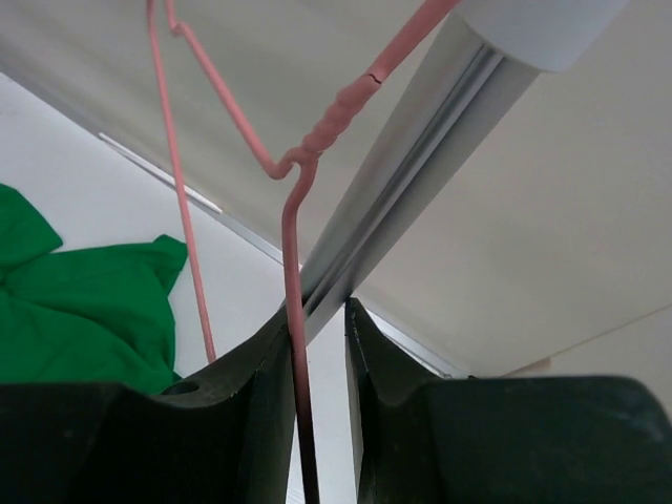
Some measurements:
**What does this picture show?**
It shows a twisted pink wire and a silvery post close to a dark two-fingered gripper, with a green cloth on a white surface behind.

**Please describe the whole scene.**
A pink coated wire, twisted together partway along, hangs in front of the camera, with a silvery metal post behind it. Two dark gripper fingers reach in from the bottom of the view. A crumpled green cloth lies on a white surface to the left, and the background is a plain pale grey.

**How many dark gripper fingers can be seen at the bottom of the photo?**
Two

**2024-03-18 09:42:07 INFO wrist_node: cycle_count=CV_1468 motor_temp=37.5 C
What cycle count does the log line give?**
CV_1468

**How far into the scene is the spot at pixel (498, 278), counting from the camera?**
Around 544mm.

